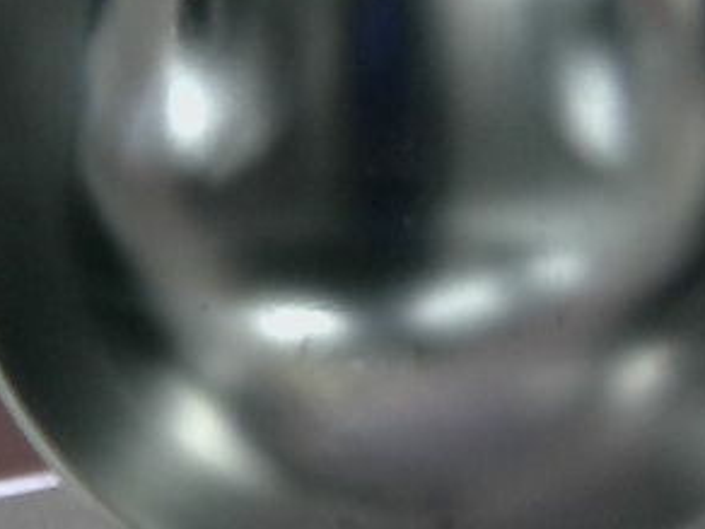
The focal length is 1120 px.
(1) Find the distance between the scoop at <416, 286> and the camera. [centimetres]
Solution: 13.1 centimetres
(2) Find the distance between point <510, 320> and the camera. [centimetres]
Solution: 13.0 centimetres
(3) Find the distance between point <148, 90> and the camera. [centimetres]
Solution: 13.0 centimetres
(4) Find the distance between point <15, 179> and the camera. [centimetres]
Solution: 12.1 centimetres
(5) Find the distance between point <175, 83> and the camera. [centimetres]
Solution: 13.1 centimetres
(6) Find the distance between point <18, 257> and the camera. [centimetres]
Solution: 12.2 centimetres
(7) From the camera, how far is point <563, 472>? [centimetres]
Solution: 12.5 centimetres
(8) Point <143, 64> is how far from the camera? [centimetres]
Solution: 13.0 centimetres
